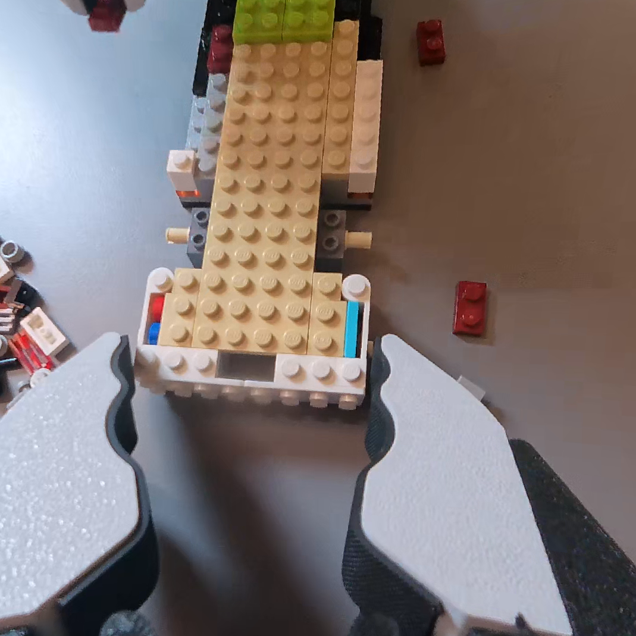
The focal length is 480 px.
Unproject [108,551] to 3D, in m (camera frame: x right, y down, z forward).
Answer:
(-0.030, 0.034, 0.061)

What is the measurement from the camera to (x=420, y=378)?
0.111 m

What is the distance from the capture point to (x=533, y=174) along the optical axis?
6.73 inches

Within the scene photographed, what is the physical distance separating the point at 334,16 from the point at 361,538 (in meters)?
0.160

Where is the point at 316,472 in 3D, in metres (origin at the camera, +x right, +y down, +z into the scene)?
(-0.001, 0.046, 0.137)

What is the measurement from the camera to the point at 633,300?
0.509 feet

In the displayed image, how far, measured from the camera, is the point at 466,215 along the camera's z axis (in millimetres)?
166

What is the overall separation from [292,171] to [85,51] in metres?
0.116

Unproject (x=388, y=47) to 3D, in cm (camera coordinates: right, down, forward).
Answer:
(2.3, -9.5, 19.0)

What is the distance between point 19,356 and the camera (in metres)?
0.146

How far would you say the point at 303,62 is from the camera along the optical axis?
0.164 meters

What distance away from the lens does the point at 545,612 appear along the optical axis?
2.47 inches

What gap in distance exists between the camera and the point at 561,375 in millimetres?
147

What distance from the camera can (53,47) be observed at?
19.6cm
